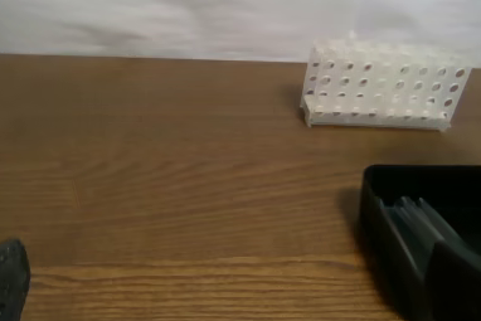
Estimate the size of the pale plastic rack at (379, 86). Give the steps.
True size ~ 19.1 cm
Edges: (304, 81), (464, 87)
Size in the image = sqrt((464 - 304)**2 + (87 - 81)**2) = 160 px
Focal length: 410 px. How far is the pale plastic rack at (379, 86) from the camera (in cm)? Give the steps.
Distance = focal length * true size / size in the image = 410 * 19.1 / 160 = 48.9 cm
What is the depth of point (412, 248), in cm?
32.7
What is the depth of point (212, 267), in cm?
30.2
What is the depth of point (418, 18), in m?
0.638
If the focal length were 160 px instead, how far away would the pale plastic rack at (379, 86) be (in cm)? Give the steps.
Distance = focal length * true size / size in the image = 160 * 19.1 / 160 = 19.1 cm
